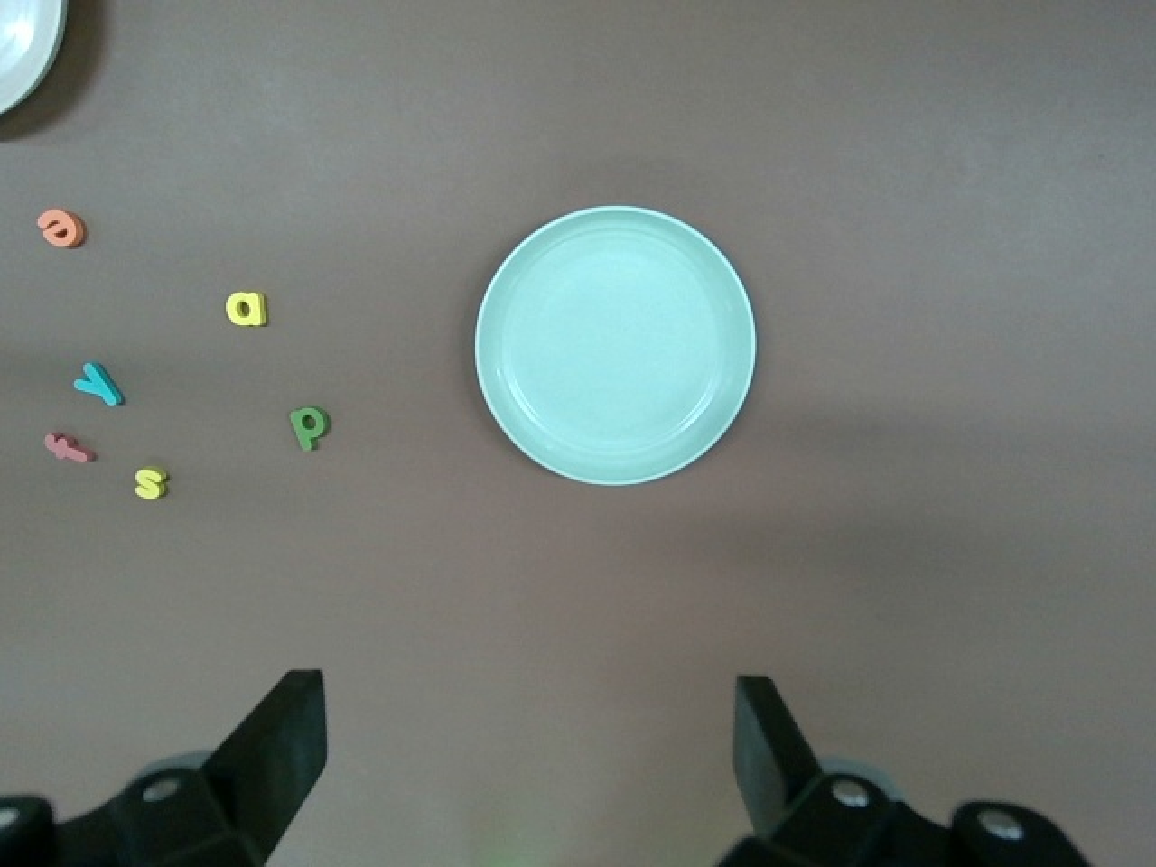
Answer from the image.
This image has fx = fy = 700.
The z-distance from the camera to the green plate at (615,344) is 51 centimeters.
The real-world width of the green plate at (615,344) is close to 20 centimeters.
